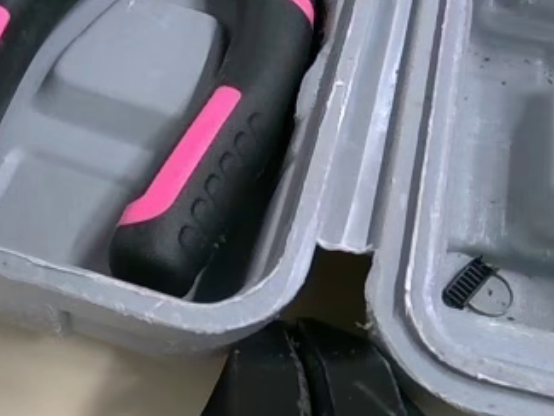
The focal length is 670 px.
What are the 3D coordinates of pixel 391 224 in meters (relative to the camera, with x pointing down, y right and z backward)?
(0.002, 0.013, -0.082)

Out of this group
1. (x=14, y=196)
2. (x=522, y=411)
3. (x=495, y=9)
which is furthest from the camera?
(x=495, y=9)

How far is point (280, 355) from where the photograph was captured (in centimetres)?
7.4

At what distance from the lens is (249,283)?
0.09m

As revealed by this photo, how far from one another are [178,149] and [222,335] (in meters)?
0.03

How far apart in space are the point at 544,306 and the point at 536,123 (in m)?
0.03

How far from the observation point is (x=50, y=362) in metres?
0.09

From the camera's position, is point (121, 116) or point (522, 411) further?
point (121, 116)

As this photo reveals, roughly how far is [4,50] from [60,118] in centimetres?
1.3

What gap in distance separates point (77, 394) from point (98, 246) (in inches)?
0.81

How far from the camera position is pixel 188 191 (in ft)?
0.27

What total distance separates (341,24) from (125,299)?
50 millimetres

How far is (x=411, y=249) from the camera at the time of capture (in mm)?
80

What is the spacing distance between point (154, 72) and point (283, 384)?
0.06 m

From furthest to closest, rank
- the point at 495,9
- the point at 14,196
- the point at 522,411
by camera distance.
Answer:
the point at 495,9
the point at 14,196
the point at 522,411

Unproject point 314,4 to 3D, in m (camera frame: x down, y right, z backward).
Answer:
(-0.031, 0.006, -0.109)

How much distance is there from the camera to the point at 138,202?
0.270 ft

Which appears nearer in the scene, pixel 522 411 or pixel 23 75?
pixel 522 411

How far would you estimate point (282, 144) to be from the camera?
0.313 ft

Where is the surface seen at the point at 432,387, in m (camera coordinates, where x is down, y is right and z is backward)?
(0.019, 0.017, -0.073)

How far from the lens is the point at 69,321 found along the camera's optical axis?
8.5 centimetres

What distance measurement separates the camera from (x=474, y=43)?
0.431ft

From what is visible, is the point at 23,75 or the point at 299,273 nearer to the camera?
the point at 299,273
